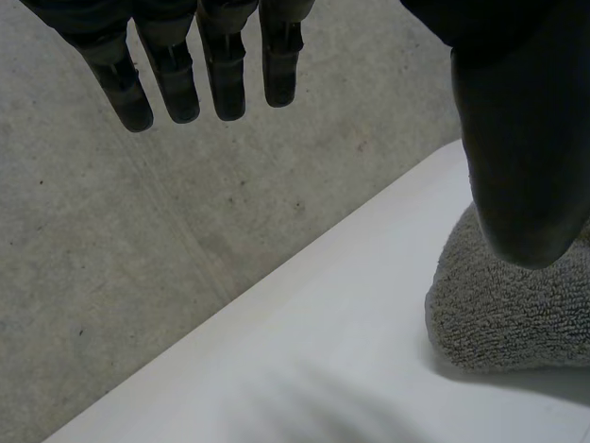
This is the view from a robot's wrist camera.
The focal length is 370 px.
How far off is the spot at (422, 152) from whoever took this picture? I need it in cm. 89.2 cm
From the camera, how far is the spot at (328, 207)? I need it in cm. 76.2 cm
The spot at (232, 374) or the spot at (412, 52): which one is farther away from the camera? The spot at (412, 52)
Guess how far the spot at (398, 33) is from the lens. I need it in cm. 88.3 cm
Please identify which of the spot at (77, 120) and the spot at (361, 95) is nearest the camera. The spot at (77, 120)
